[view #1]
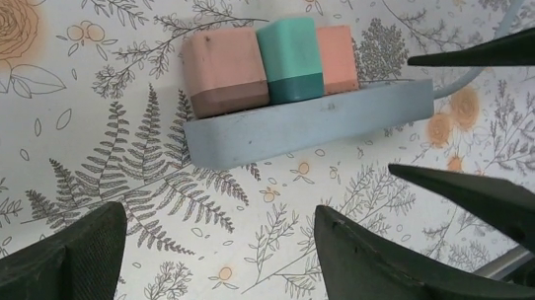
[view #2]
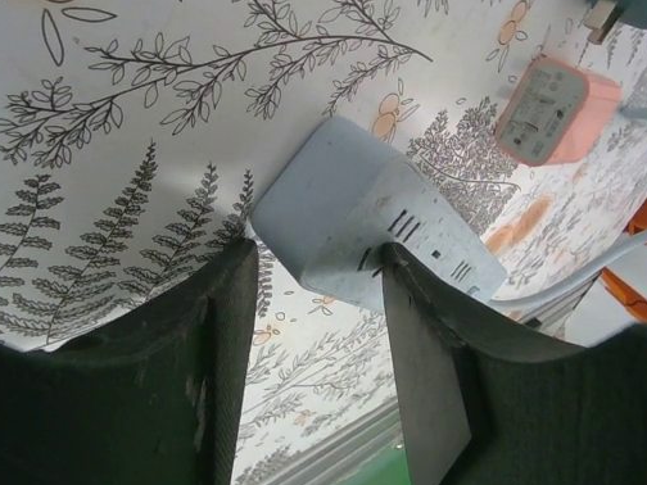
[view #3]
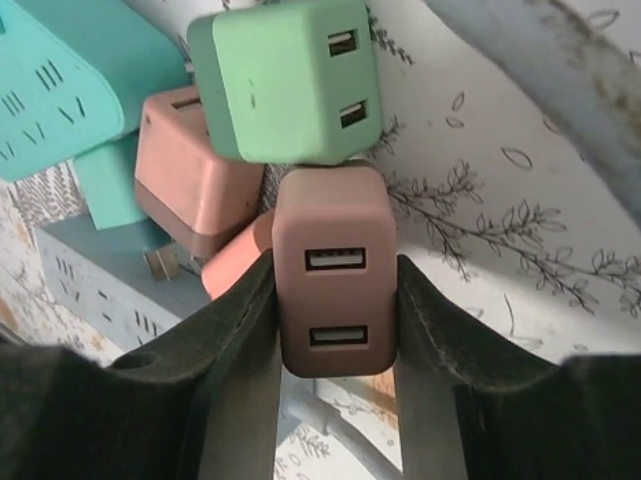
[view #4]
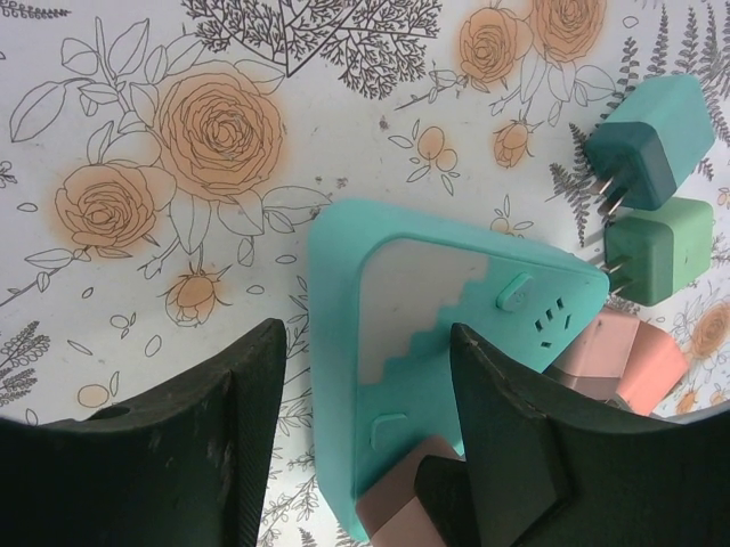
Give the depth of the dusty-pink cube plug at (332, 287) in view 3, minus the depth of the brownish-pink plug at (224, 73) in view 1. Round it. -4 in
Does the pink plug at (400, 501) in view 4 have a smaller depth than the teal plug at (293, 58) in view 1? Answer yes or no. yes
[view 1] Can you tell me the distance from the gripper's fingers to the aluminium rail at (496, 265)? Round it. 14 in
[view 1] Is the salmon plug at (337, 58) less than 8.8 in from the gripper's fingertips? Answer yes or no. yes
